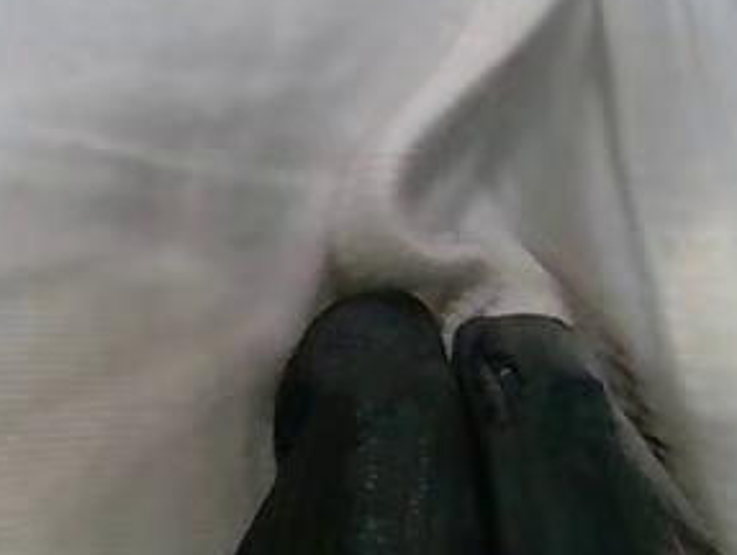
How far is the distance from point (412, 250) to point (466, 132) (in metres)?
0.02

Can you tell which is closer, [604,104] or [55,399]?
[55,399]

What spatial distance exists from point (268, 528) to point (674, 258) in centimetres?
5.7

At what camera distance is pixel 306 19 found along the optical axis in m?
0.10

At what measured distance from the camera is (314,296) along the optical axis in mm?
93

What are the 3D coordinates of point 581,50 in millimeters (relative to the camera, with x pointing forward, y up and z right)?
(118, 26, 24)

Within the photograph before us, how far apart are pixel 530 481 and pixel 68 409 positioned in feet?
0.11

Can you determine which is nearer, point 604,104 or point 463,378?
point 463,378

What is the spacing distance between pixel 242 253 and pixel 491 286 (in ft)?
0.08

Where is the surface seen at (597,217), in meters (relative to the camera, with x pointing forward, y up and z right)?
(0.110, 0.006, 0.024)

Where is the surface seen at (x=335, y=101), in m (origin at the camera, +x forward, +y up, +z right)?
(0.103, 0.018, -0.003)

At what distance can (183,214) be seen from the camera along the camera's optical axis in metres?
0.09

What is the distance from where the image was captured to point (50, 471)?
72 millimetres

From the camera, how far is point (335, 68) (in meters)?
0.10

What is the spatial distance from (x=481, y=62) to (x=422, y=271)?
0.092 ft

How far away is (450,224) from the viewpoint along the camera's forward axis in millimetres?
103

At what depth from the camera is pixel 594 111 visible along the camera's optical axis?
115 mm

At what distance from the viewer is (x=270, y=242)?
9.3 centimetres

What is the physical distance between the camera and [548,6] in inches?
4.53

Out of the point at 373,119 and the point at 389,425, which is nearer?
the point at 389,425
